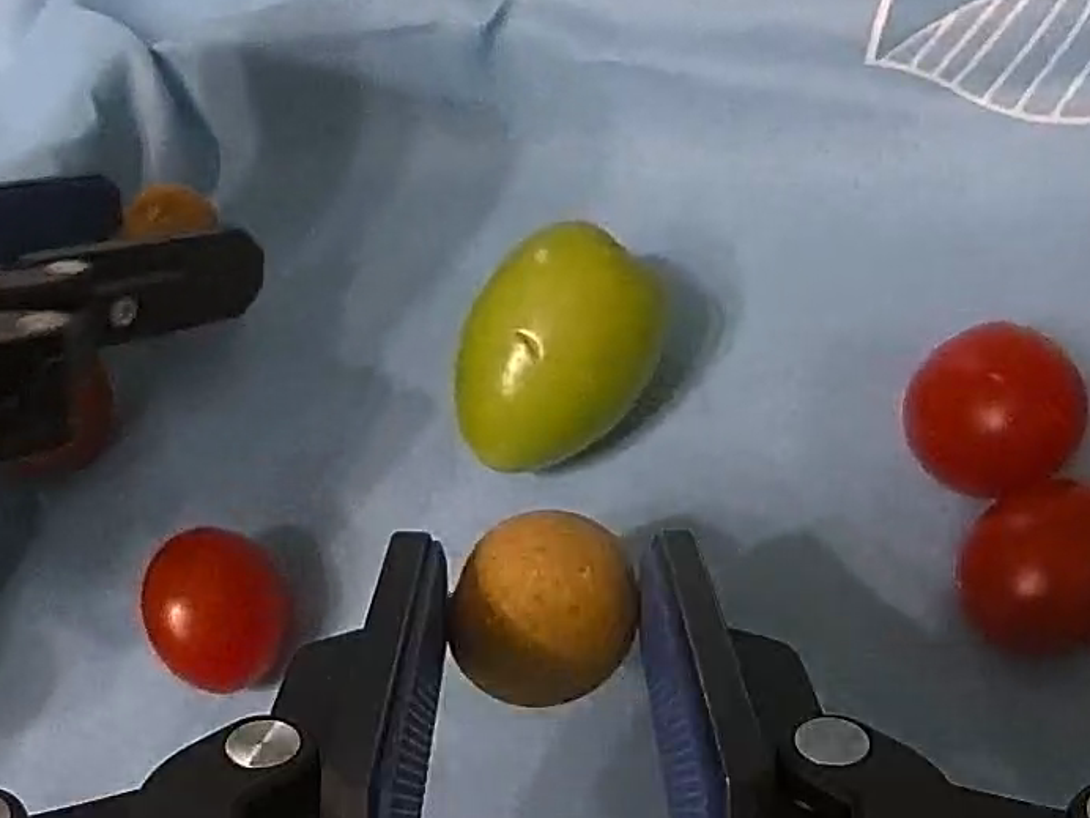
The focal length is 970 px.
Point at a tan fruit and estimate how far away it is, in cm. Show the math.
Pixel: (542, 606)
Edges: (544, 511), (544, 708)
Apparent span = 708 - 511 = 197 px
Real span: about 2.5 cm
Distance from the camera = focal length * real span / apparent span = 970 * 2.5 / 197 = 12.3 cm
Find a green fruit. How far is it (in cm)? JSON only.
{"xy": [558, 342], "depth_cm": 15.7}
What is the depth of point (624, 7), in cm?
20.3
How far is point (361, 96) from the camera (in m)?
0.232
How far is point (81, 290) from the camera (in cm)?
14.6
